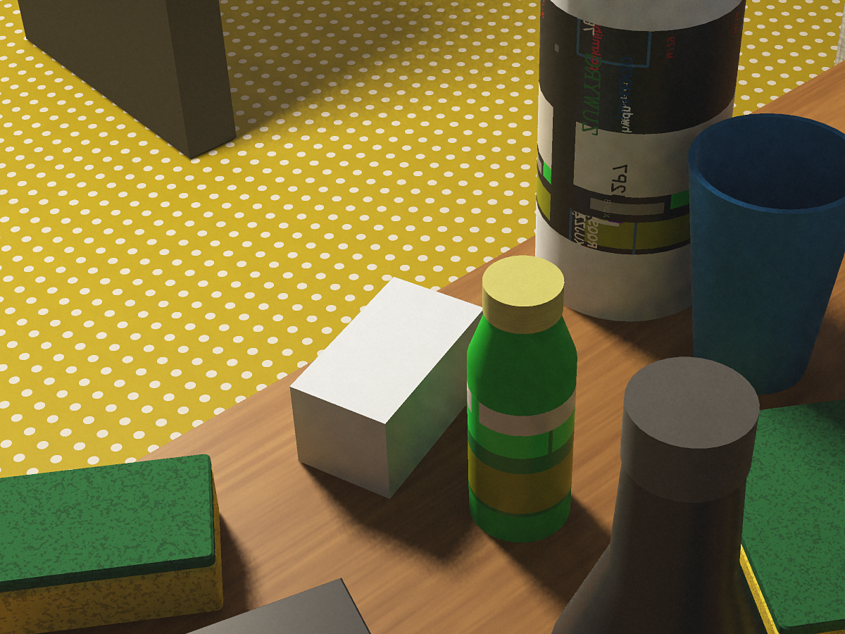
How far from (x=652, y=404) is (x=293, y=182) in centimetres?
165.0

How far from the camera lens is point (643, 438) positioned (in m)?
0.332

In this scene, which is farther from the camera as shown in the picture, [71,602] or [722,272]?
[722,272]

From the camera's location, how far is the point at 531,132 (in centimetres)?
203.4

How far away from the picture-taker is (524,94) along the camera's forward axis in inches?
83.07

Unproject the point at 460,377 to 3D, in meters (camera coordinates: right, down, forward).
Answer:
(0.017, 0.026, 0.660)

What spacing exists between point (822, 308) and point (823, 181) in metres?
0.055

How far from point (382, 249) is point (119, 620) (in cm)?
128.0

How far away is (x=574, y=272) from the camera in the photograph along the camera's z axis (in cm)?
71.0

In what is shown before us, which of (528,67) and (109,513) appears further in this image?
(528,67)

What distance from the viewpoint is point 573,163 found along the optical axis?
2.208 feet

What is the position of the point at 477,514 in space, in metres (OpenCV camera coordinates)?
(0.023, 0.081, 0.616)

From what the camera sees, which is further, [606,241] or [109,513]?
[606,241]

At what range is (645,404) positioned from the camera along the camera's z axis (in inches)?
13.29

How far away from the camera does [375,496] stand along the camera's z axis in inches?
24.98

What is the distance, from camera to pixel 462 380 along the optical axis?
2.177 feet

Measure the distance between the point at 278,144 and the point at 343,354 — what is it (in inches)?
56.03
